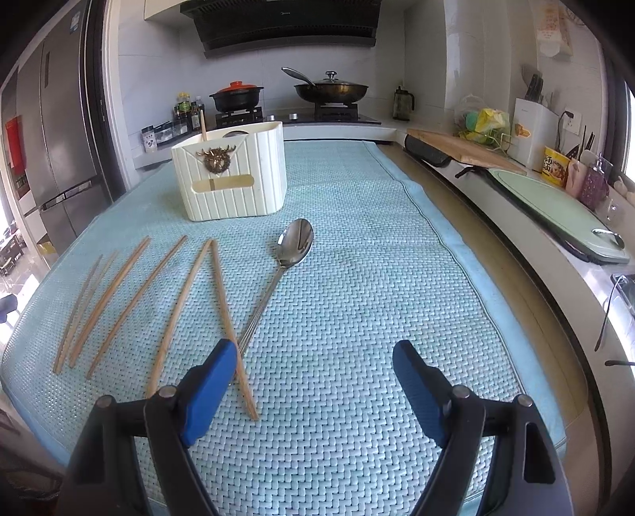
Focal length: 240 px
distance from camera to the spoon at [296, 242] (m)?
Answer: 0.264 metres or so.
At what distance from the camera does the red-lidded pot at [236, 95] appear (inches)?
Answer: I'd say 31.3 inches.
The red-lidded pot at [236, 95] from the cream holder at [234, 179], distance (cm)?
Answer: ~82.7 centimetres
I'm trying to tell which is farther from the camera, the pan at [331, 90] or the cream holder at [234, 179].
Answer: The pan, it's more distant.
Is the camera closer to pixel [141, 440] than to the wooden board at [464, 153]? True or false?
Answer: True.
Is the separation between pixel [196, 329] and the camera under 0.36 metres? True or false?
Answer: True.
